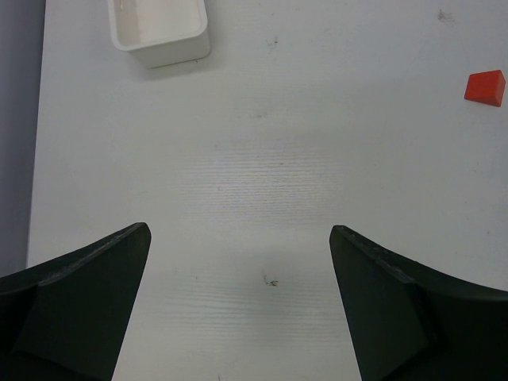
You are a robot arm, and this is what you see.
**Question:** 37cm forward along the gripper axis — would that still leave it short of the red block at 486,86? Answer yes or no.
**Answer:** No.

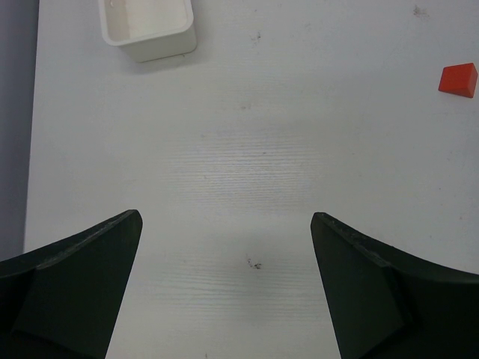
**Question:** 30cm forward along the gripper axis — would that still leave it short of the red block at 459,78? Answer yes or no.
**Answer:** No.

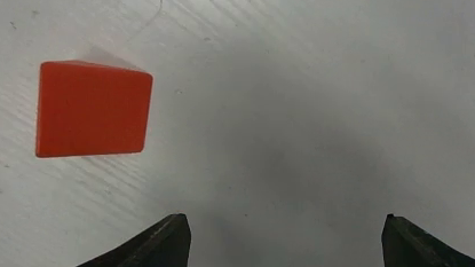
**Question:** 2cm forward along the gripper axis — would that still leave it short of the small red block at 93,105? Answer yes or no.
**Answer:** Yes.

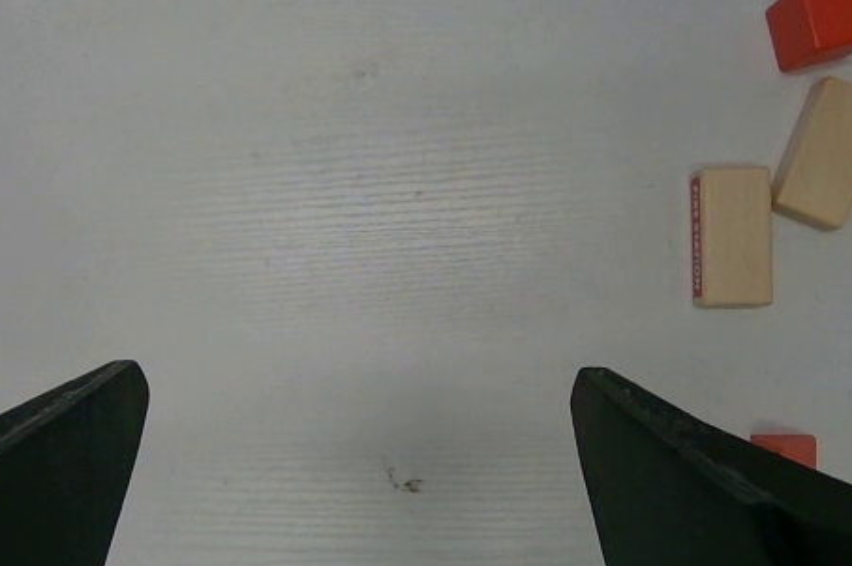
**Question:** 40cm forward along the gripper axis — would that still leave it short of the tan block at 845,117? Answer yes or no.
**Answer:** No.

